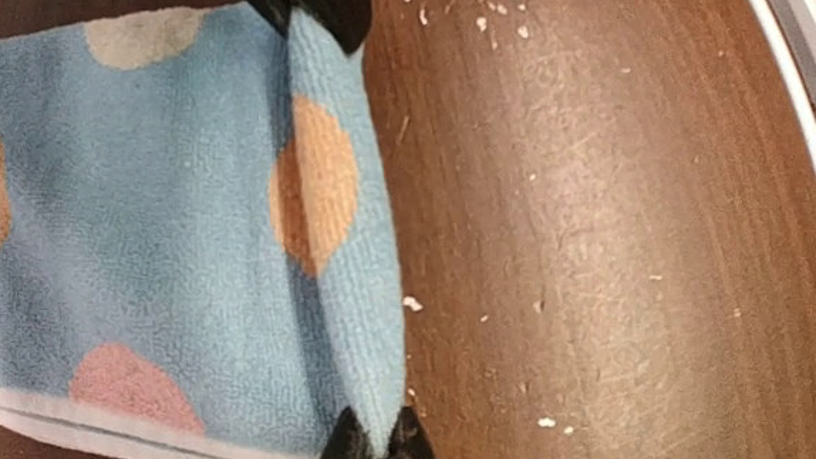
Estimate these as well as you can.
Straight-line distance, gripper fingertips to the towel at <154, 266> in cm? 7.1
